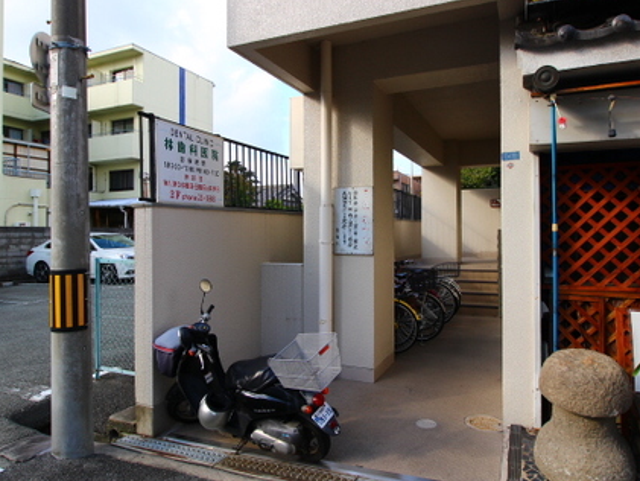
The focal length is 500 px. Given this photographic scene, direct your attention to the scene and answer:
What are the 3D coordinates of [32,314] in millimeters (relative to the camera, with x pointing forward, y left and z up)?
(9580, 5492, -1410)

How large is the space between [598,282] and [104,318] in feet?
21.4

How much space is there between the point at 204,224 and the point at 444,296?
5.04m

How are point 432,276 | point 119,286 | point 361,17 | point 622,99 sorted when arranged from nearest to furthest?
point 622,99
point 361,17
point 119,286
point 432,276

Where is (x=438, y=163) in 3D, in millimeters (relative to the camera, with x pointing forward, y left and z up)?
(11298, -2704, 1748)

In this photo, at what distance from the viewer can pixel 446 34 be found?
5077mm

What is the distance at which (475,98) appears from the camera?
7382 mm

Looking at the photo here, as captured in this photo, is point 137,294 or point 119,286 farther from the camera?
point 119,286

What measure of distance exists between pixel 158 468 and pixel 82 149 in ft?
8.13

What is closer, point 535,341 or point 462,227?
point 535,341

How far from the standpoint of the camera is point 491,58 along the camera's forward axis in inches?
191

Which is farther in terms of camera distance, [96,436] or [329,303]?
[329,303]

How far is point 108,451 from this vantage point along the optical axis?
13.1ft

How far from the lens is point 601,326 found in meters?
4.00

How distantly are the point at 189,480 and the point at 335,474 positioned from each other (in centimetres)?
102

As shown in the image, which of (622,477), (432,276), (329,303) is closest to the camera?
(622,477)

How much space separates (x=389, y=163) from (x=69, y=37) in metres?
3.62

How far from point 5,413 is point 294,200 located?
13.3 ft

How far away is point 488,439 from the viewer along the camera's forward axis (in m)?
4.02

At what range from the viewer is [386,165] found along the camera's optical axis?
5.96 m

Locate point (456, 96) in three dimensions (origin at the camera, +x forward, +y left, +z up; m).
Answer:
(7.25, -2.00, 2.10)

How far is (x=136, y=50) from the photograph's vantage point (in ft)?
82.0

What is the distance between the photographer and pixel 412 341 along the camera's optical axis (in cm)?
666
